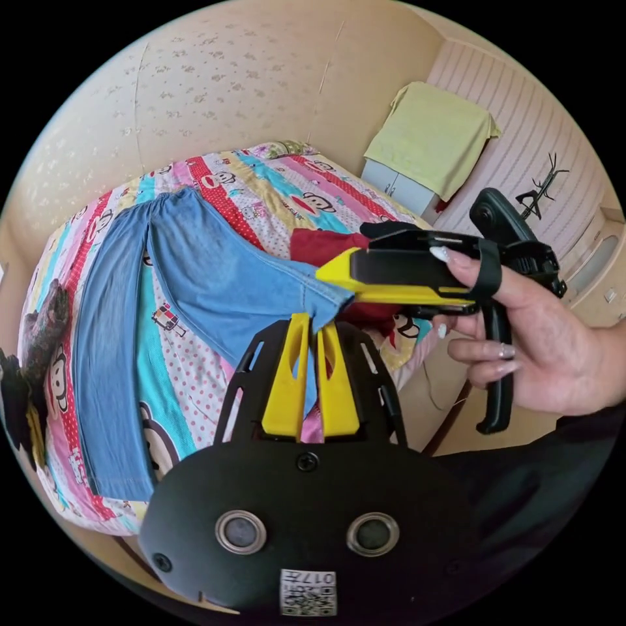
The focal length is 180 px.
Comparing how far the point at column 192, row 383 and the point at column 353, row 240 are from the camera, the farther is the point at column 353, row 240.
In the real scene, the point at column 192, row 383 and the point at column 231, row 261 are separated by 0.326 meters, point to point.
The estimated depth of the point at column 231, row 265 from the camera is 0.452 meters.
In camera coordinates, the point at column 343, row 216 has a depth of 0.701 meters.
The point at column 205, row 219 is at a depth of 0.530 meters.
